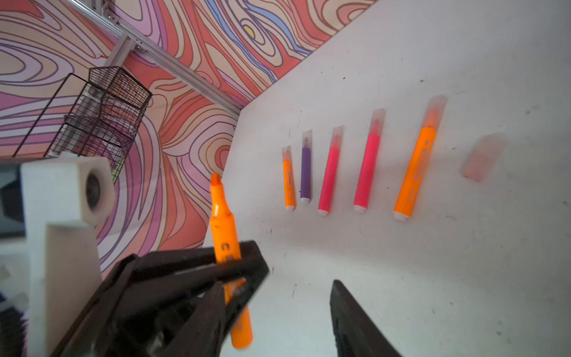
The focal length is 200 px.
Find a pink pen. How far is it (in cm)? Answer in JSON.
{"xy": [377, 120], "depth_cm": 27.4}
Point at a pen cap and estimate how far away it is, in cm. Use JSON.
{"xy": [435, 110], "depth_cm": 22.3}
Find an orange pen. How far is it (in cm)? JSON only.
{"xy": [223, 225], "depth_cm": 12.2}
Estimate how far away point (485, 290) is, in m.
0.155
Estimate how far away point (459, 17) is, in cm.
24.5
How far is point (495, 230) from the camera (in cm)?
16.2
